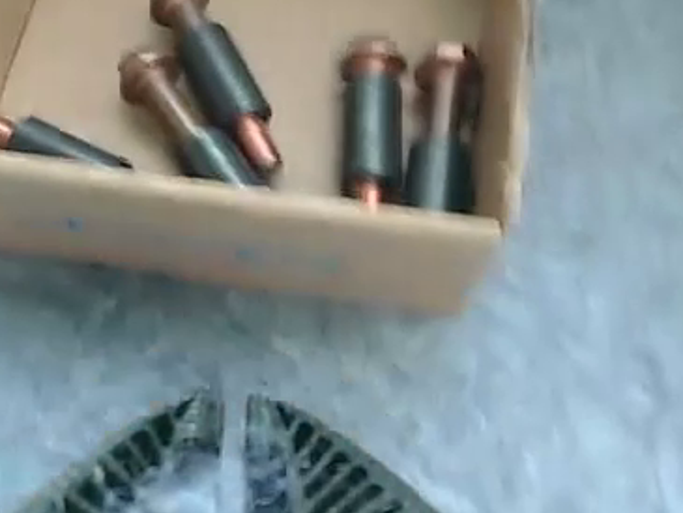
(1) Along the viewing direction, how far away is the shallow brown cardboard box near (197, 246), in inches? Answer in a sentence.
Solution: The shallow brown cardboard box near (197, 246) has a depth from the camera of 8.6 inches.
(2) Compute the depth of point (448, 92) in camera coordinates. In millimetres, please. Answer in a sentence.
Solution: Looking through the camera, point (448, 92) is about 245 millimetres away.
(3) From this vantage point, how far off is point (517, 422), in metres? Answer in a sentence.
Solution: In this image, the depth of point (517, 422) is roughly 0.227 metres.
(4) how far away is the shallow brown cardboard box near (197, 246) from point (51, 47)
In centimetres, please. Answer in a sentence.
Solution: The 3D distance between point (51, 47) and the shallow brown cardboard box near (197, 246) comes to 9.7 centimetres.
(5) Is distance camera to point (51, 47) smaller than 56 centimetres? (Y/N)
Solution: Y
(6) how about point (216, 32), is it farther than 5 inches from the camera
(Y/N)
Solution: Y
